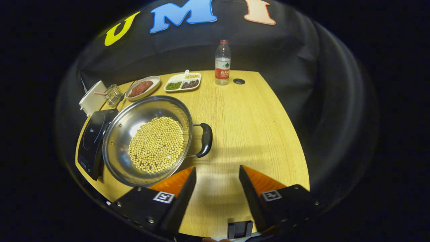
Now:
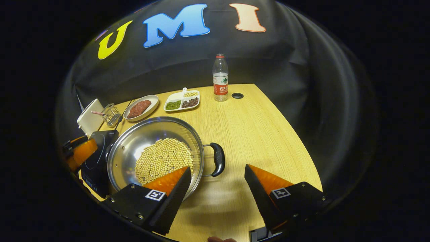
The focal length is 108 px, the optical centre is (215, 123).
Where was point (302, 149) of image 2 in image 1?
[296, 143]
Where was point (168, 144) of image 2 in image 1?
[163, 122]
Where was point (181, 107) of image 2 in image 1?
[181, 87]
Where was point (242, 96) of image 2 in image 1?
[243, 82]
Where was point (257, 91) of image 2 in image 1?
[260, 80]
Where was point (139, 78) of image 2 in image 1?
[143, 60]
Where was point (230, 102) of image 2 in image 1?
[230, 87]
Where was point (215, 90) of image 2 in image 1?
[217, 74]
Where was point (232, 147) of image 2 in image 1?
[225, 130]
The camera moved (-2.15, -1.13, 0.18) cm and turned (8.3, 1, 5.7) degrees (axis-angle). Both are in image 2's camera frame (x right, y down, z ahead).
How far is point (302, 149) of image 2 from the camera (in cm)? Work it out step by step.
In image 1: (296, 143)
Lens distortion: too large to triangulate
Estimated depth ≈ 24.2 cm
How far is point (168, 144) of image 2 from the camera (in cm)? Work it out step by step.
In image 1: (163, 122)
Lens distortion: too large to triangulate
Estimated depth ≈ 28.3 cm
